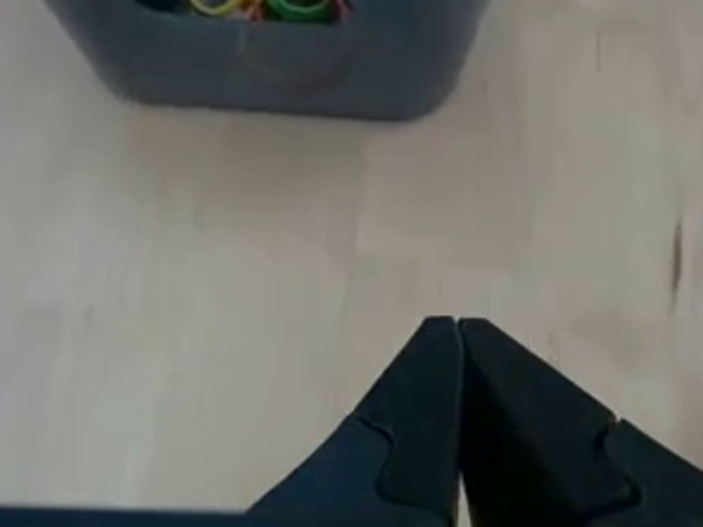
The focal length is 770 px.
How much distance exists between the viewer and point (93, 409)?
212 mm

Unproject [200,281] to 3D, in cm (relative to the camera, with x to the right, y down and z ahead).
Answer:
(-4.4, 0.5, 22.7)

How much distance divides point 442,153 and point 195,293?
0.290 ft

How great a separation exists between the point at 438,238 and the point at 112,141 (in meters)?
0.11

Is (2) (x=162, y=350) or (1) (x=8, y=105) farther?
(1) (x=8, y=105)

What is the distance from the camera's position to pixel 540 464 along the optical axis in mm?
67

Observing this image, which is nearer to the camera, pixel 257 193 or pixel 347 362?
pixel 347 362

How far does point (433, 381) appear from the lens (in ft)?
0.28

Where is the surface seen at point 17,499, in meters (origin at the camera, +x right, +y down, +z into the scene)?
(-0.087, 0.061, 0.203)

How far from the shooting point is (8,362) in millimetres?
217

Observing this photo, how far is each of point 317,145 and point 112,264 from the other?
72mm

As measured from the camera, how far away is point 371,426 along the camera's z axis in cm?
7.3

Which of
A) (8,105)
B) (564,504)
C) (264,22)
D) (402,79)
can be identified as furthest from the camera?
(8,105)

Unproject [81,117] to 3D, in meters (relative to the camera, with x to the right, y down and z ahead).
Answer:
(-0.088, -0.048, 0.249)

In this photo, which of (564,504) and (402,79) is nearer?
(564,504)

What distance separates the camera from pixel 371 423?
7.4 centimetres

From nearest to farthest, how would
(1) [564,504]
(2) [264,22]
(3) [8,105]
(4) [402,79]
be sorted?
(1) [564,504]
(2) [264,22]
(4) [402,79]
(3) [8,105]

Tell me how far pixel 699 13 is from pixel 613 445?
0.25m

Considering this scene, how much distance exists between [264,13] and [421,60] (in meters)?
0.04

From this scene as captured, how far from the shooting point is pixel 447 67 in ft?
0.73

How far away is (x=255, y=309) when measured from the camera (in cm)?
22.4

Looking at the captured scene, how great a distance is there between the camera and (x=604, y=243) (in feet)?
0.76
